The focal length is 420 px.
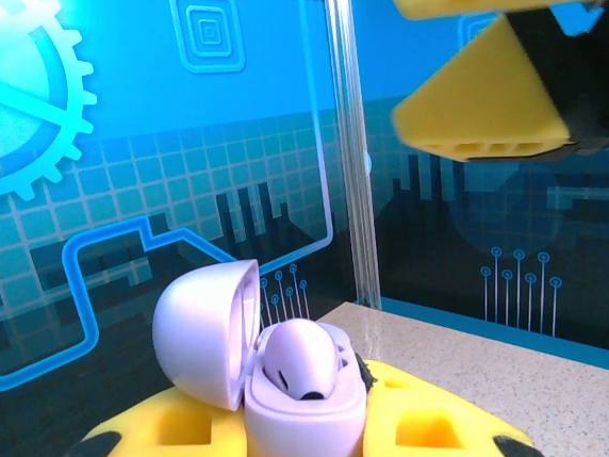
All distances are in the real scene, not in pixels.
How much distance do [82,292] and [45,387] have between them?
0.398 ft

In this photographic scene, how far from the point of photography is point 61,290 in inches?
19.78

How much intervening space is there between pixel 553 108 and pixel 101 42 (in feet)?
1.758

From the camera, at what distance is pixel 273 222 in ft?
2.413

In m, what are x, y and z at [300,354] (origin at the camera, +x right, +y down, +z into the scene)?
(-0.001, 0.022, 0.072)

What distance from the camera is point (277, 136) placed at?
728 mm

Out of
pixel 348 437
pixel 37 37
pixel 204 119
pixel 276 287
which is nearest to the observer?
pixel 348 437

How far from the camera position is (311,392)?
0.222ft

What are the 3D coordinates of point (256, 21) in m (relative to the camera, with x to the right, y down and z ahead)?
(-0.079, -0.335, 0.676)

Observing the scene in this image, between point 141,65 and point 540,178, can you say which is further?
point 540,178

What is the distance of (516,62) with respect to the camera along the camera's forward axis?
15.8cm

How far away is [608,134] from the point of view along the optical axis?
0.149 metres

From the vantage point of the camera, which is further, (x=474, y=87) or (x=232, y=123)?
(x=232, y=123)

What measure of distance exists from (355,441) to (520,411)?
0.562m

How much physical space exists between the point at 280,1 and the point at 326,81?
0.162 meters

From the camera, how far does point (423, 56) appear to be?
2.318 ft

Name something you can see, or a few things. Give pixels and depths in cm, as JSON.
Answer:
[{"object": "case", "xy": [305, 419], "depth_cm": 6.3}]

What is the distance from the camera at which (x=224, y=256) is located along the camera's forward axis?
26.37 inches
